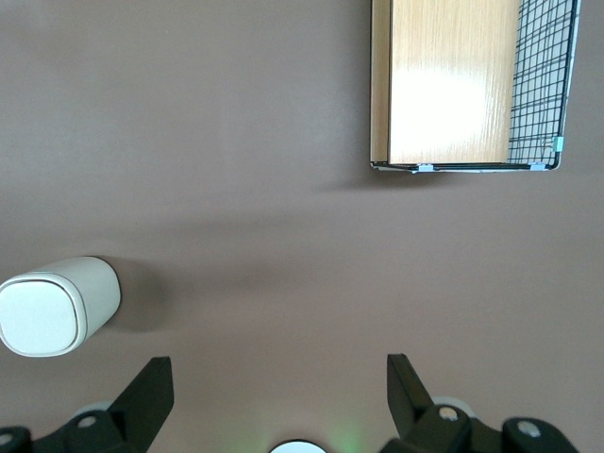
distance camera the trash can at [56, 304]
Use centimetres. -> Around 53.5 cm
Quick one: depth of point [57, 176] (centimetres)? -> Around 63.6 cm
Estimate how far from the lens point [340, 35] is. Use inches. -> Around 23.3 in
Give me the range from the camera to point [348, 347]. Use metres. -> Around 0.691 m
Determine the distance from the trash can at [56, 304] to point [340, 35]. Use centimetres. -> Around 60.9 cm
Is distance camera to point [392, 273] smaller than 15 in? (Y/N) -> N
